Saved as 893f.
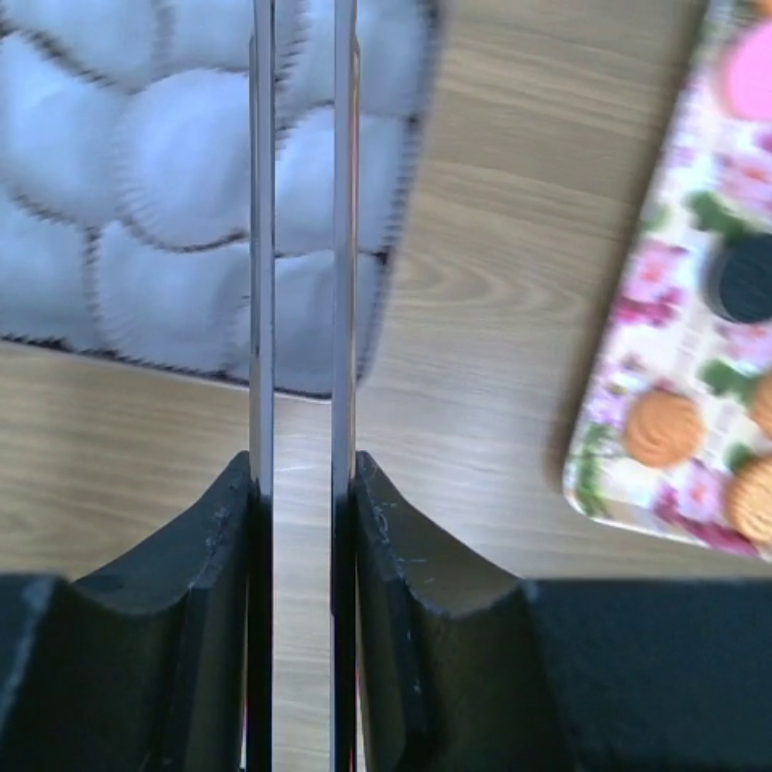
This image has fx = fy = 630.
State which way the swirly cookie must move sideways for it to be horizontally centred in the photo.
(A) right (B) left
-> (B) left
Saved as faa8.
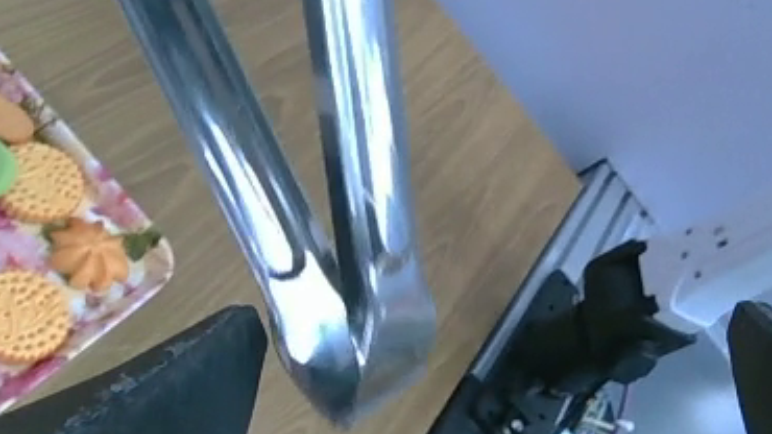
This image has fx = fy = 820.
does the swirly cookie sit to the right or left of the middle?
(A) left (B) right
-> (A) left
